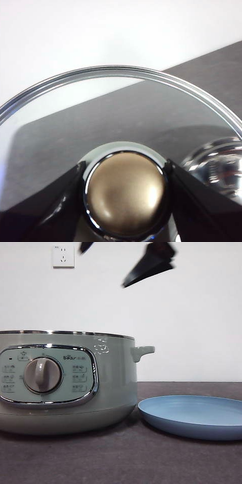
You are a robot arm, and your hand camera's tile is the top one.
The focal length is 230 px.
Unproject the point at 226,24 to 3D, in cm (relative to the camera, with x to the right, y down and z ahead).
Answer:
(33.7, -30.8, 73.2)

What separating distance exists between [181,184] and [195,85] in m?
0.654

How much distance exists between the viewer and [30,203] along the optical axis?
0.285ft

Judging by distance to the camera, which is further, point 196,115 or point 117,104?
point 117,104

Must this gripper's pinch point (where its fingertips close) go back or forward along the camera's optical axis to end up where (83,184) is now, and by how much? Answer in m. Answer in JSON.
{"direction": "back", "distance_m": 0.018}

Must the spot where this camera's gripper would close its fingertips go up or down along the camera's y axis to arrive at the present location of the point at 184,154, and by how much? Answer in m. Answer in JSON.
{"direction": "down", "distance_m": 0.055}

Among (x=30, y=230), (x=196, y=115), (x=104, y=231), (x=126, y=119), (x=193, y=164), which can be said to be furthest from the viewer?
(x=126, y=119)

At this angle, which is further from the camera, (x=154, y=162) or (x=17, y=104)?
(x=17, y=104)

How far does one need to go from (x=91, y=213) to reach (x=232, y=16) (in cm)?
80.5

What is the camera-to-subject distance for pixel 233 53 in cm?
75.1

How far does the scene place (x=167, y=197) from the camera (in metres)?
0.107

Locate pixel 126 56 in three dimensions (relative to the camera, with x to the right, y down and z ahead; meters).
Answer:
(0.017, -0.209, 0.739)

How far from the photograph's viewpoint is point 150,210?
0.327 feet

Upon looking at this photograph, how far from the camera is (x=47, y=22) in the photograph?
0.631 metres

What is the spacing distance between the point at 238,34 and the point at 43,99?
0.697 meters

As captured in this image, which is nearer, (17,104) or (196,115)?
(17,104)

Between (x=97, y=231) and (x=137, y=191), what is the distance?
0.079ft

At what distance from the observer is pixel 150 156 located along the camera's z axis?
0.378 ft

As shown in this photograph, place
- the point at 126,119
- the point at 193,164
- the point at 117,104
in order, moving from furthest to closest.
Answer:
the point at 117,104 > the point at 126,119 > the point at 193,164

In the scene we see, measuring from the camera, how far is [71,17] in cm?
63.3

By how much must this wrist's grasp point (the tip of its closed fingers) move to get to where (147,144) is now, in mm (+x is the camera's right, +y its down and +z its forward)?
(67, 35, 483)

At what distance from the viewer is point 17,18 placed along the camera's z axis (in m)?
0.612

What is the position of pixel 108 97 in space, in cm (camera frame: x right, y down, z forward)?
(-4.5, -8.1, 80.7)

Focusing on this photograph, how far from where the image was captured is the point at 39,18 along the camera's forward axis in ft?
2.039

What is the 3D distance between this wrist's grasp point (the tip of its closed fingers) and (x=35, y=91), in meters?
0.088

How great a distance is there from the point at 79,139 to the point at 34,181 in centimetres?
17.1

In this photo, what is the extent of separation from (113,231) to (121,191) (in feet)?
0.053
